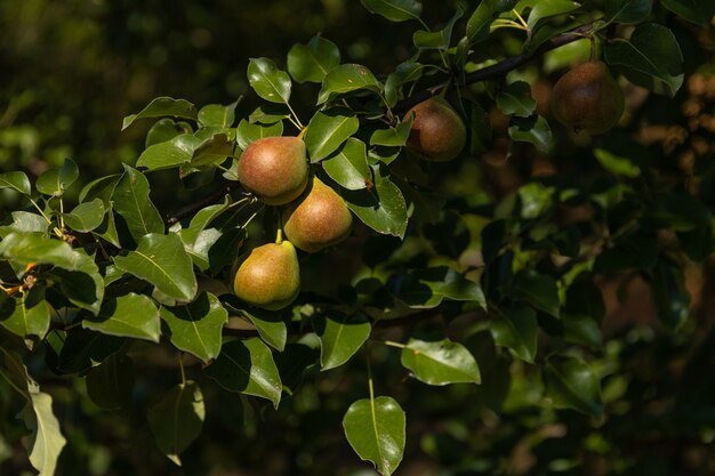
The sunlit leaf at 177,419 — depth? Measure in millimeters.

1259 mm

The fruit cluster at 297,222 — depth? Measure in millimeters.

1125 mm

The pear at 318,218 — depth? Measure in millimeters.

1116 mm

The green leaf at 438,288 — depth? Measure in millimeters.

1261 mm

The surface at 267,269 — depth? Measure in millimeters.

1122 mm

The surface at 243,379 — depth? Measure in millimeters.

1144 mm

